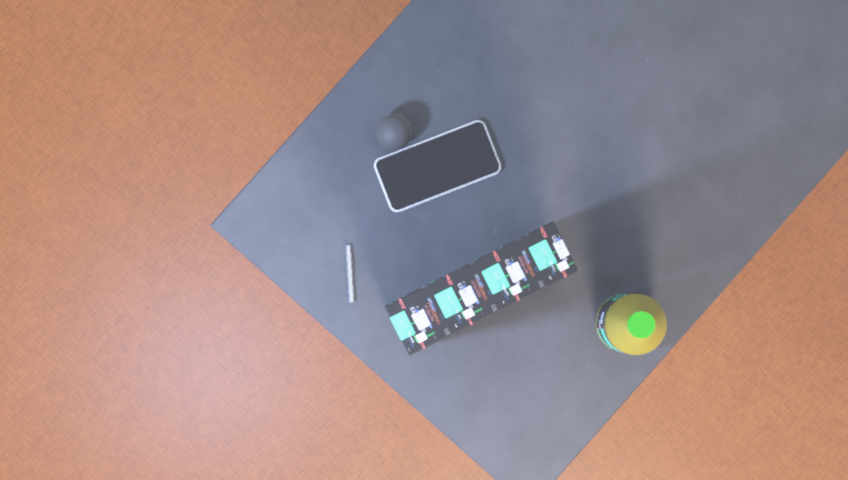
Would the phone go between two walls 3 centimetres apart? no
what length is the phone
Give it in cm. 14 centimetres
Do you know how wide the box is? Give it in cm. 6 centimetres
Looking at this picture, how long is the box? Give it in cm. 20 centimetres
